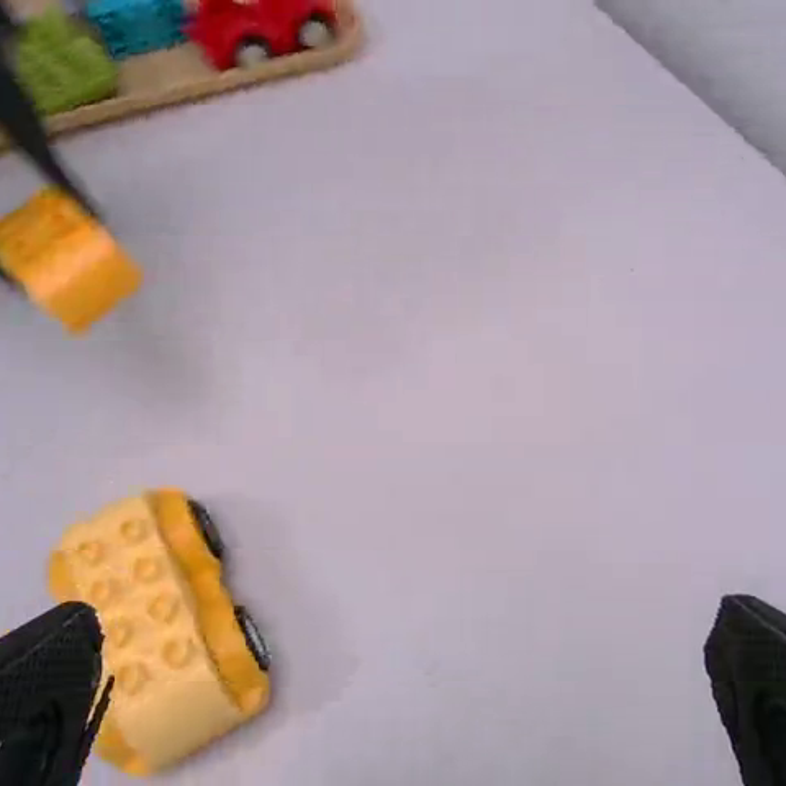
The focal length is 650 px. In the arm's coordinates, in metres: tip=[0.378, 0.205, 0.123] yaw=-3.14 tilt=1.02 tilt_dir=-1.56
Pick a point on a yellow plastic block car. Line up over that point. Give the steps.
Yellow plastic block car: at (185, 654)
Where the gripper would land: (418, 736)
Offset right in the image ≈ -0.075 m
Offset up in the image ≈ 0.020 m
Image right, in the arm's axes = (cos(yaw), sin(yaw)) = (cos(-3.14), sin(-3.14)) = (-1.000, -0.002)
Image up, in the arm's axes = (-sin(yaw), cos(yaw)) = (0.002, -1.000)
Move = offset right × image right + offset up × image up = -0.075 × (-1.000, -0.002) + 0.020 × (0.002, -1.000) = (0.075, -0.020) m
New position = tip + move = (0.378, 0.205) + (0.075, -0.020) = (0.453, 0.185) m
Length of the move = √(0.075² + (-0.020)²) = 0.078 m
Lined up before the move (within 0.02 m)? 0.078 ≥ 0.02, so no
